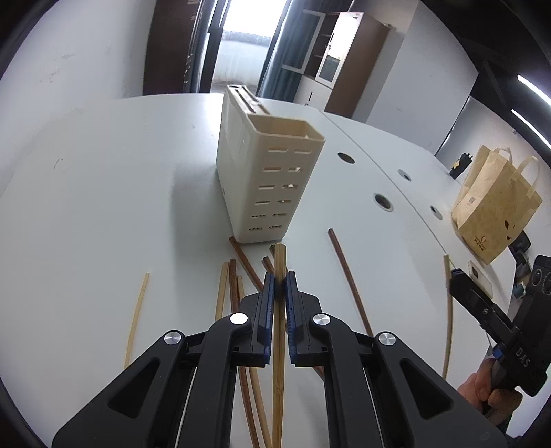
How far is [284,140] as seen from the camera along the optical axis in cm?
16.2

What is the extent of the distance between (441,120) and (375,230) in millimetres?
2832

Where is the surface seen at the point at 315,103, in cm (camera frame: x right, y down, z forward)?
(41.8, -136.4, 200.4)

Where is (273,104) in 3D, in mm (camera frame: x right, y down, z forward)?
(-13, -452, 677)

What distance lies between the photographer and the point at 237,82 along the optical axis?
2.43 meters

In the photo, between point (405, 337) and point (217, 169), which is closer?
point (405, 337)

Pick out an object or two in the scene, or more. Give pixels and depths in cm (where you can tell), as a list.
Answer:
- white table (103, 193): 23.2 cm
- dark brown chopstick (350, 281): 24.9 cm
- brown paper bag (492, 210)
- cream slotted utensil holder (270, 179): 18.9 cm
- light bamboo chopstick (279, 345): 10.4 cm

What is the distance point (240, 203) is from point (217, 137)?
0.904ft

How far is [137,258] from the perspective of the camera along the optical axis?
194 millimetres

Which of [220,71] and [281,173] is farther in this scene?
[220,71]

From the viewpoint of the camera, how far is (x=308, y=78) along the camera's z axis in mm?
2053

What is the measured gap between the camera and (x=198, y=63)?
6.282 feet

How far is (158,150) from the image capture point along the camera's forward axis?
1.078 feet

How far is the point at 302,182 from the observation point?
0.20 m

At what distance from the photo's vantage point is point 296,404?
141 mm

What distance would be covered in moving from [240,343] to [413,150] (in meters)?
1.22

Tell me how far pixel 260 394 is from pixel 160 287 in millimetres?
139
